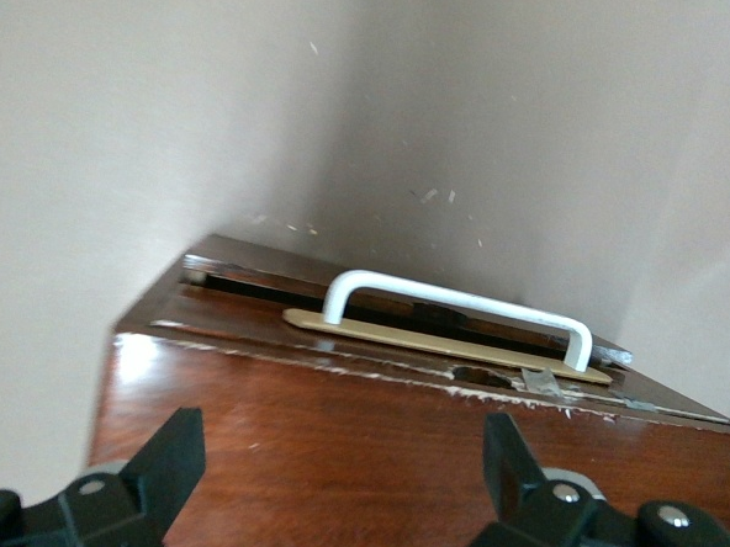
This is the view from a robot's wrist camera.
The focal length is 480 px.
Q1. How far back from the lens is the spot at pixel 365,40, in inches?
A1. 15.0

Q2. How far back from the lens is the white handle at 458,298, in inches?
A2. 10.5

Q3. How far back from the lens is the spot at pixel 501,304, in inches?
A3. 10.8

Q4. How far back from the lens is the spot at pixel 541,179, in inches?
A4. 17.1

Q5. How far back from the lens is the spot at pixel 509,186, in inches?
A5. 16.9

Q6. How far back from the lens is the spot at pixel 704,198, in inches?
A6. 18.8

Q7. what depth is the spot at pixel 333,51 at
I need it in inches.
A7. 14.8

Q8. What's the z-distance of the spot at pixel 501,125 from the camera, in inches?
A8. 16.5

